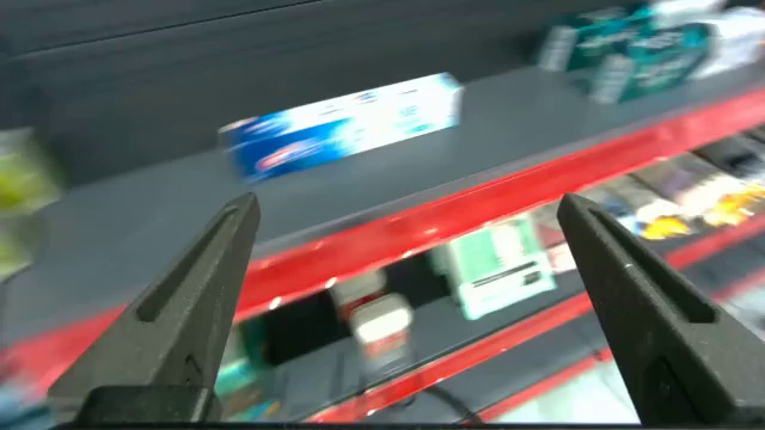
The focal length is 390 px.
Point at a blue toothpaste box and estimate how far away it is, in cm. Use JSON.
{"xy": [348, 120], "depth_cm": 33.2}
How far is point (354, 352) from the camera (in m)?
0.677
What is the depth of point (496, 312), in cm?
71.0
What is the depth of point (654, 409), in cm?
8.6
